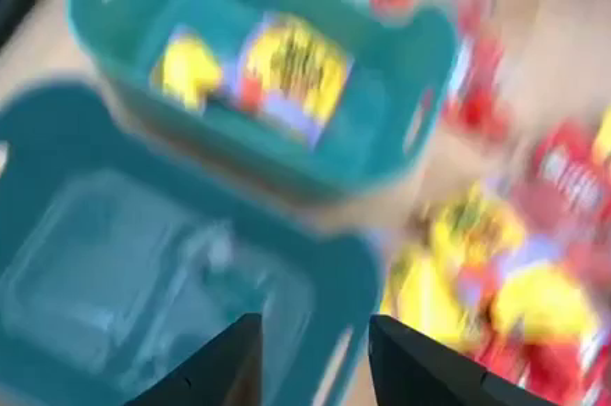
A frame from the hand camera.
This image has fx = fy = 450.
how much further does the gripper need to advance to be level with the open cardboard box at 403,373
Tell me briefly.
I can't answer that: there isn't an open cardboard box in the photo.
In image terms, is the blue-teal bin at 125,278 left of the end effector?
Yes
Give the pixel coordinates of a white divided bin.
The camera can't see the white divided bin from here.
